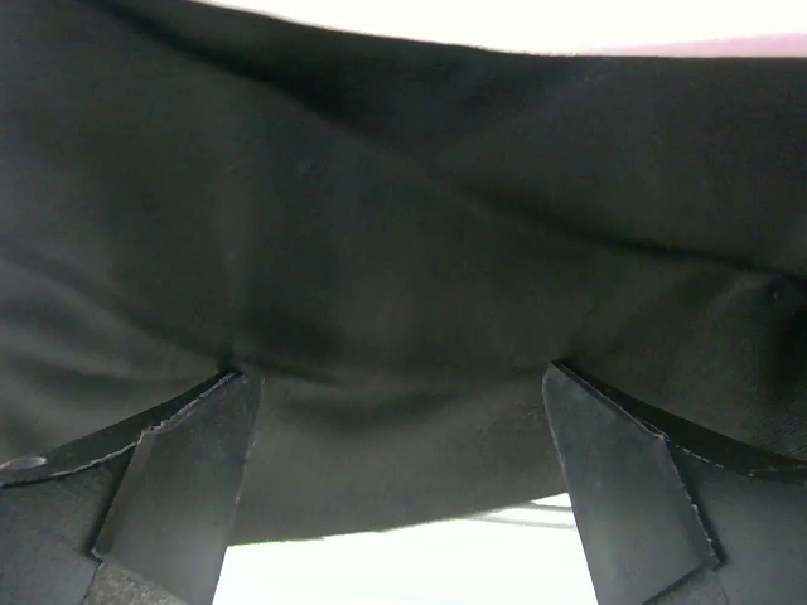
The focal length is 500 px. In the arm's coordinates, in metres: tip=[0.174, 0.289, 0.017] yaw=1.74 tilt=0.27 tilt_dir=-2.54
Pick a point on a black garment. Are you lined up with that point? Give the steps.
Black garment: pixel (385, 226)
Where the gripper would land: (402, 372)
Error right in the image ≈ -0.003 m
Error up in the image ≈ 0.048 m
Image right, in the arm's axes = (cos(yaw), sin(yaw)) = (cos(1.74), sin(1.74)) = (-0.168, 0.986)
Image up, in the arm's axes = (-sin(yaw), cos(yaw)) = (-0.986, -0.168)
Move = error right * image right + error up * image up = -0.003 * (-0.168, 0.986) + 0.048 * (-0.986, -0.168) = (-0.047, -0.011) m
Goal = tip + move = (0.174, 0.289) + (-0.047, -0.011) = (0.127, 0.278) m
Length of the move = sqrt((-0.047)^2 + (-0.011)^2) = 0.048 m
Lined up (within 0.02 m)? 0.048 >= 0.02, so no
